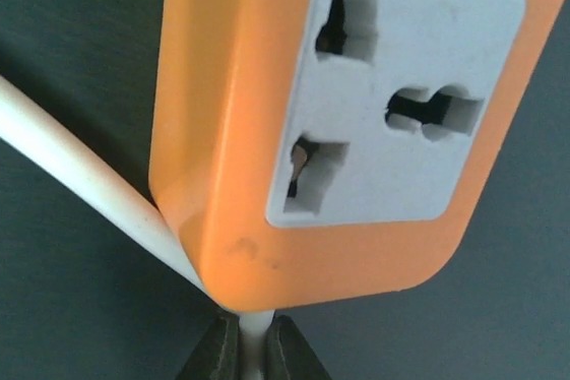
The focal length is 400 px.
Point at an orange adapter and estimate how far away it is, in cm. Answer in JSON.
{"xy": [340, 87], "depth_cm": 5.3}
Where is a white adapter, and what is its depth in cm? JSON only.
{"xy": [405, 46], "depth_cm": 5.3}
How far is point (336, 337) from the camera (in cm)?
12.2
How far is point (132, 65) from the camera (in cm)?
6.6
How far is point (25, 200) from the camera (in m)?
0.067
